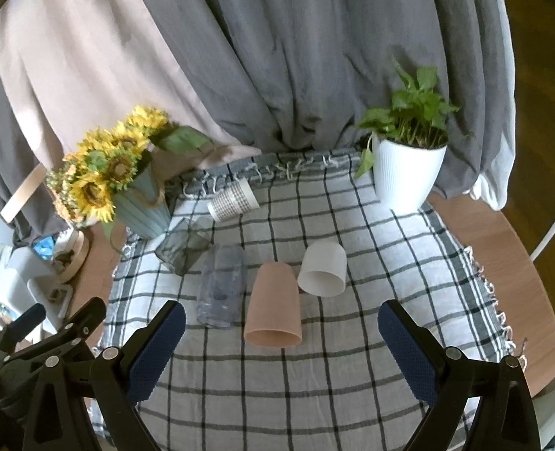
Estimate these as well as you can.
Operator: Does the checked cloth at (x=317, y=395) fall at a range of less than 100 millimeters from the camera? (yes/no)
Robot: No
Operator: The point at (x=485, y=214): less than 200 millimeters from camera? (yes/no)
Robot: No
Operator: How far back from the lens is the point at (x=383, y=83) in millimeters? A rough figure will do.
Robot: About 405 millimeters
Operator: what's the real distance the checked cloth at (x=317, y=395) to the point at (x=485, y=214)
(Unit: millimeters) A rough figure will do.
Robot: About 497 millimeters
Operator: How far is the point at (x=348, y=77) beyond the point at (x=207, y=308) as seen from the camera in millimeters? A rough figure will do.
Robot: About 100 millimeters
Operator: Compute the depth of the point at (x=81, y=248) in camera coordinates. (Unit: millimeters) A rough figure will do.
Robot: About 499 millimeters
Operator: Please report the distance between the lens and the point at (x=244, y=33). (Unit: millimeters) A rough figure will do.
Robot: About 326 millimeters
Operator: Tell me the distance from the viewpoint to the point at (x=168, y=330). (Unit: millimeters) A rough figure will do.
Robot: About 90 millimeters
